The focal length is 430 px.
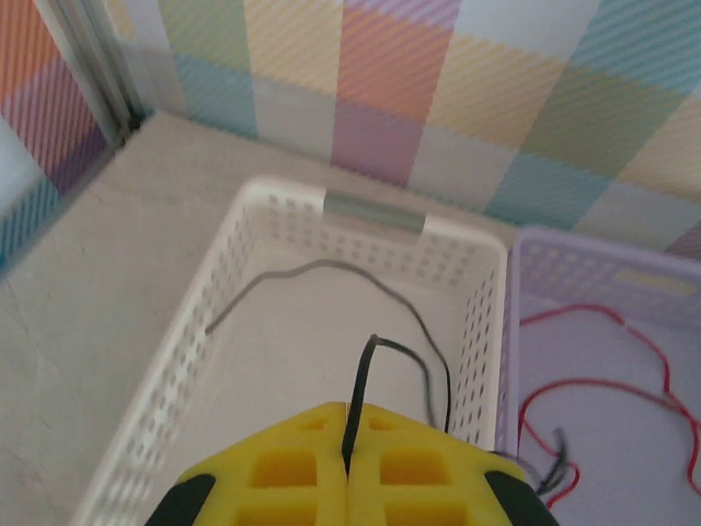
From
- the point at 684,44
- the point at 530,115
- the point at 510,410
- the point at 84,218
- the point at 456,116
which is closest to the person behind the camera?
the point at 510,410

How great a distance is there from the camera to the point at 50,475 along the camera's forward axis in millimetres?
295

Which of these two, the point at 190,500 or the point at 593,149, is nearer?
the point at 190,500

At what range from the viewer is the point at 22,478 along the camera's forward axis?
0.962ft

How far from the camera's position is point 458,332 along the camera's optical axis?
36.5cm

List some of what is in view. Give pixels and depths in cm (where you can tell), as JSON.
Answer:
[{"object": "white basket", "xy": [482, 274], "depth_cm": 34.1}, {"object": "black cable", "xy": [359, 389]}]

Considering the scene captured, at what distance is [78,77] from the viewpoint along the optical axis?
44.2 cm

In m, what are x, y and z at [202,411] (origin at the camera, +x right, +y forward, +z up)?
(-0.106, 0.319, -0.109)

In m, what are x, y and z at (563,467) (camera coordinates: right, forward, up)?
(0.164, 0.318, -0.152)

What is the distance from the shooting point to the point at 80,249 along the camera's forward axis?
388 millimetres

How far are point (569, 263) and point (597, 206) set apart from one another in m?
0.101

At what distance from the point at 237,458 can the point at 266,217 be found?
0.996 ft

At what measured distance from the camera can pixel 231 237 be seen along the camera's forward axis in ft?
1.053

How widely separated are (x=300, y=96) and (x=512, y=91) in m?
0.194

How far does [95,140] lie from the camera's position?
0.497m

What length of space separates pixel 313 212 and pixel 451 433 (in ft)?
0.655

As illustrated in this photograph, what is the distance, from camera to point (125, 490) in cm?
25.1

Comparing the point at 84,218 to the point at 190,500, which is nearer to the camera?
the point at 190,500
